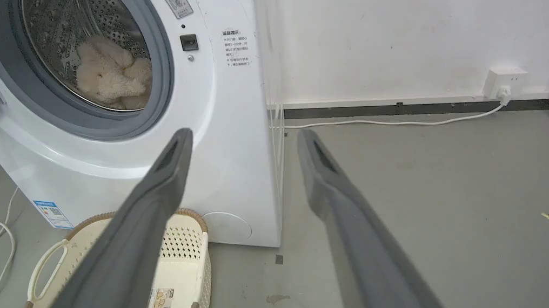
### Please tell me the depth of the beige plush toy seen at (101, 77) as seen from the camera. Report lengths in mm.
597

